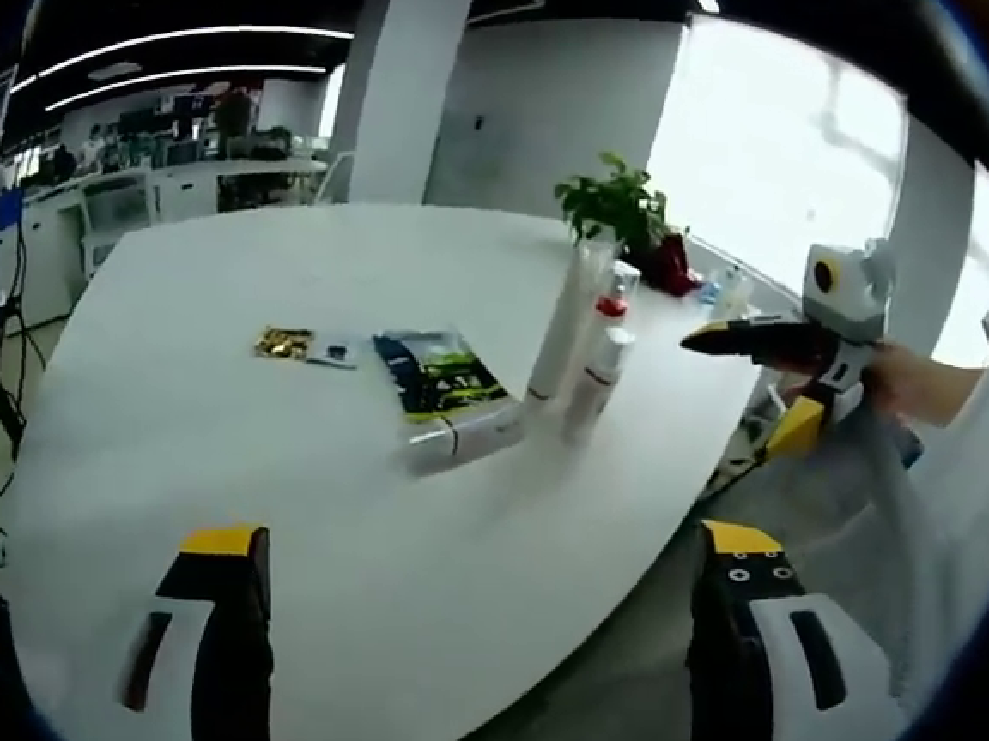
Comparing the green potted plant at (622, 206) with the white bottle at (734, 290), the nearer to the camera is the green potted plant.
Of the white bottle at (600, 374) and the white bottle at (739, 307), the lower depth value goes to the white bottle at (600, 374).
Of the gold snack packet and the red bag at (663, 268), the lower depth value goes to the gold snack packet.
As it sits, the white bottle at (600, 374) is 4.8 inches tall.
